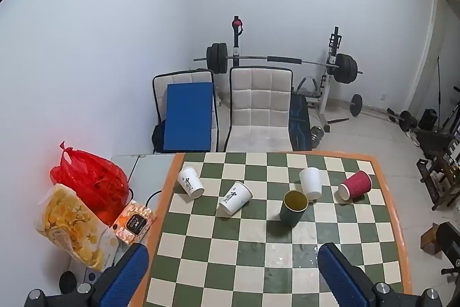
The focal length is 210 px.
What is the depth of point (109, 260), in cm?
48.6
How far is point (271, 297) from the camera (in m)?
0.449
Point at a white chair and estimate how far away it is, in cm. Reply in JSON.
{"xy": [260, 107], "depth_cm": 122.7}
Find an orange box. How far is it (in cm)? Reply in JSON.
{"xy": [134, 223], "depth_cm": 54.6}
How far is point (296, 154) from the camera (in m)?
0.745
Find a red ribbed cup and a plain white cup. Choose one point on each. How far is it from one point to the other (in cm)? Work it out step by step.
Red ribbed cup: at (354, 186), depth ≈ 59.3 cm
Plain white cup: at (310, 183), depth ≈ 61.4 cm
Difference in the image plane ≈ 15.7 cm
Depth difference = 61.4 - 59.3 = 2.1 cm
Straight-line distance = sqrt(difference in the image plane^2 + depth difference^2) = sqrt(15.7^2 + 2.1^2) = 15.8 cm
